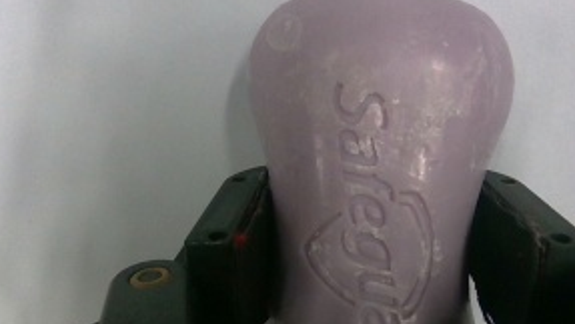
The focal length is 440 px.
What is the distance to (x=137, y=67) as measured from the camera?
0.354 feet

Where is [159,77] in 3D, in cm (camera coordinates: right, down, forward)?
(-3.0, -2.0, 10.8)

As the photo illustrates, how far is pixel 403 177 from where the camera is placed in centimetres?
6.8

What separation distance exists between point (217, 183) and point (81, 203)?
0.035 m

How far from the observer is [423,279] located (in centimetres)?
6.9

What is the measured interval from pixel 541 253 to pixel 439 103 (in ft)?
0.094

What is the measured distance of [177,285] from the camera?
6.7 centimetres

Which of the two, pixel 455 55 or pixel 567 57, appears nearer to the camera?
pixel 455 55

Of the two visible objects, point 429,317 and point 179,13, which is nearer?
point 429,317

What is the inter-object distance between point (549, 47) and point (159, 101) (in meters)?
0.093

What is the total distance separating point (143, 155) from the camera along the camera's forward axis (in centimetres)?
11.0

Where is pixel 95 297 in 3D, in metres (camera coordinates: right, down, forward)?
(-0.050, 0.035, 0.116)

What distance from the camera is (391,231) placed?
6.9 centimetres

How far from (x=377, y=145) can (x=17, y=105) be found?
91 millimetres

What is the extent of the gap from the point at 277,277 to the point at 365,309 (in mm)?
19

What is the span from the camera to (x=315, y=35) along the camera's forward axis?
0.232 feet

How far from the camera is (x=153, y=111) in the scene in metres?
0.109

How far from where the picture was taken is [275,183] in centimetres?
7.9

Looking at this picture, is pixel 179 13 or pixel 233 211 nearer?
pixel 233 211

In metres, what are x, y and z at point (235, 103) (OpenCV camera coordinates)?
(-0.012, -0.014, 0.106)

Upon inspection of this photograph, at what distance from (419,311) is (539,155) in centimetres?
5.7
